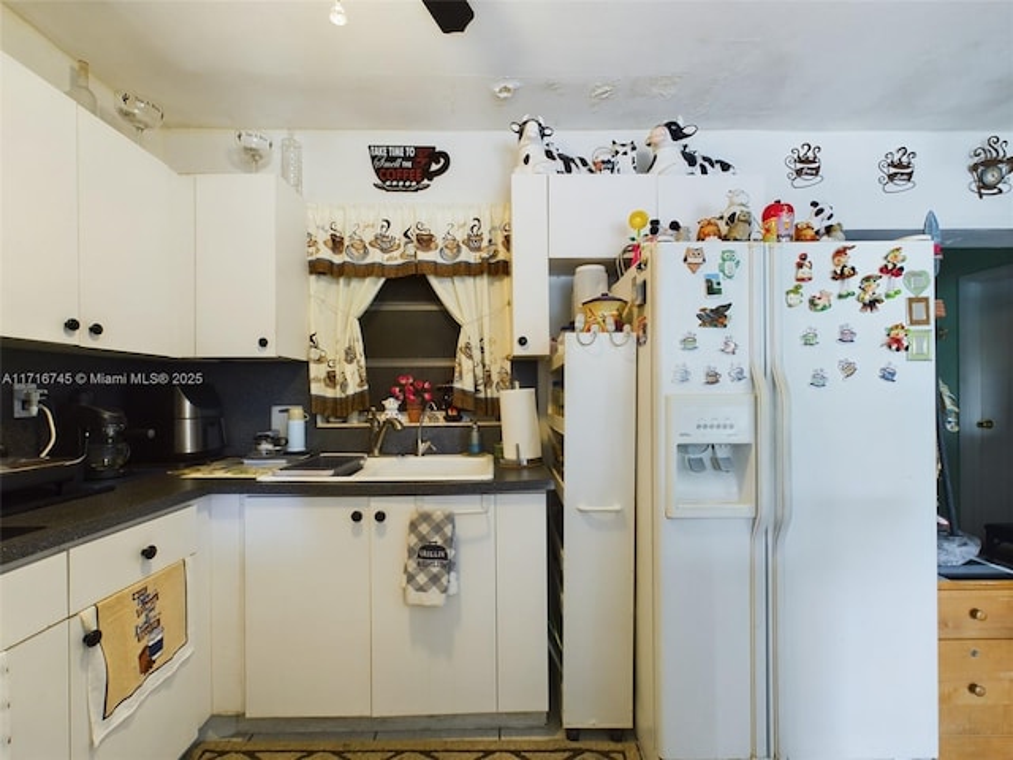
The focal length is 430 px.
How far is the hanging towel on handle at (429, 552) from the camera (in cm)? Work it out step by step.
Edges: (429, 509), (429, 606)
True size ≈ 33.3 cm
Size in the image = 606 - 509 = 97 px
Distance = focal length × true size / size in the image = 430 × 33.3 / 97 = 147.6 cm
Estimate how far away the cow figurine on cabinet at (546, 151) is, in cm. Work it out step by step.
Edges: (516, 164), (592, 164)
True size ≈ 34.4 cm
Size in the image = 592 - 516 = 76 px
Distance = focal length × true size / size in the image = 430 × 34.4 / 76 = 194.6 cm
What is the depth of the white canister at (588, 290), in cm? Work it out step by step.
Edges: (575, 268), (575, 317)
True size ≈ 22.5 cm
Size in the image = 317 - 268 = 49 px
Distance = focal length × true size / size in the image = 430 × 22.5 / 49 = 197.4 cm
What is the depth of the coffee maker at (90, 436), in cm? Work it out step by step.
Edges: (93, 404), (93, 478)
True size ≈ 26.7 cm
Size in the image = 478 - 404 = 74 px
Distance = focal length × true size / size in the image = 430 × 26.7 / 74 = 155.1 cm
